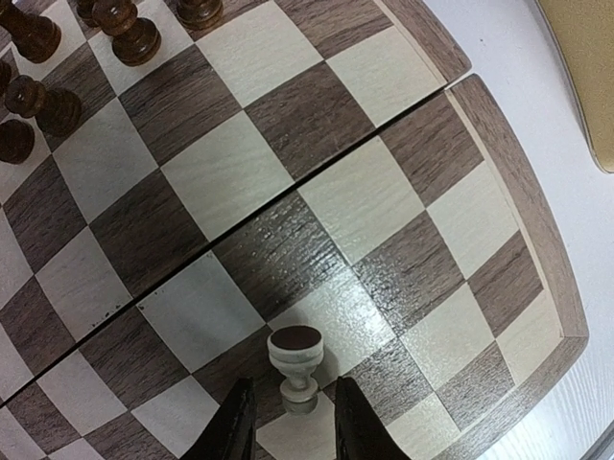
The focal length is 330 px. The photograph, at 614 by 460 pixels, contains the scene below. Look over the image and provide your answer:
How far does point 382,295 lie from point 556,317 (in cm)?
8.8

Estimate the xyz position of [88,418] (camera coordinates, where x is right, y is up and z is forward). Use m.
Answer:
(-0.078, -0.073, 0.090)

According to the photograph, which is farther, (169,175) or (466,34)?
(466,34)

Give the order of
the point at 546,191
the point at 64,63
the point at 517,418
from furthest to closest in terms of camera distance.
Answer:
1. the point at 546,191
2. the point at 517,418
3. the point at 64,63

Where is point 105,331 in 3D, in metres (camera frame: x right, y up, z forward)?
(-0.063, -0.035, 0.090)

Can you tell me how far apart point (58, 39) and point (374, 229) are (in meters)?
0.133

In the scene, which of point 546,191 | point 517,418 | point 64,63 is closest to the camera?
point 64,63

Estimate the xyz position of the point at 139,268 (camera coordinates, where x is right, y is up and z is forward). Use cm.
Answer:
(-4.8, -1.4, 9.1)

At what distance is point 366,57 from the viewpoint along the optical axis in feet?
0.316

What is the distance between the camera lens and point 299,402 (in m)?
0.087

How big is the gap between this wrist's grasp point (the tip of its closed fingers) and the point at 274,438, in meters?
0.023

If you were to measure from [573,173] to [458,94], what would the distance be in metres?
0.102

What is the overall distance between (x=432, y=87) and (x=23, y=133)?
0.143 m

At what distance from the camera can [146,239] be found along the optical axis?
91 mm

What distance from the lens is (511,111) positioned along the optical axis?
129 millimetres

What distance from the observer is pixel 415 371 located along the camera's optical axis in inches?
3.98

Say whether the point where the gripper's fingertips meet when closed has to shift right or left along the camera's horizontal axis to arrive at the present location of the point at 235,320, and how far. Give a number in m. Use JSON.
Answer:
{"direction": "left", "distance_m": 0.019}

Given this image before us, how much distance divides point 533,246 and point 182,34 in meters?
0.149

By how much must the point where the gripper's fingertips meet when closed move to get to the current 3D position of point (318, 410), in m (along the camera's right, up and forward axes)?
(0.007, -0.010, 0.005)

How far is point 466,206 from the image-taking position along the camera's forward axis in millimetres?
101

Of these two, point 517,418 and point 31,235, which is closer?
point 31,235

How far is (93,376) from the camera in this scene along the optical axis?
90 millimetres

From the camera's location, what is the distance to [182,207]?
0.092m

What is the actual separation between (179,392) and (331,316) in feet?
0.185

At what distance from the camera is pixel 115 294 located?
91 millimetres

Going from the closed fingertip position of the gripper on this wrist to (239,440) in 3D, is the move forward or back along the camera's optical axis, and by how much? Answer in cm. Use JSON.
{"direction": "back", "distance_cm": 2.8}

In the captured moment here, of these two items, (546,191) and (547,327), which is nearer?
(547,327)
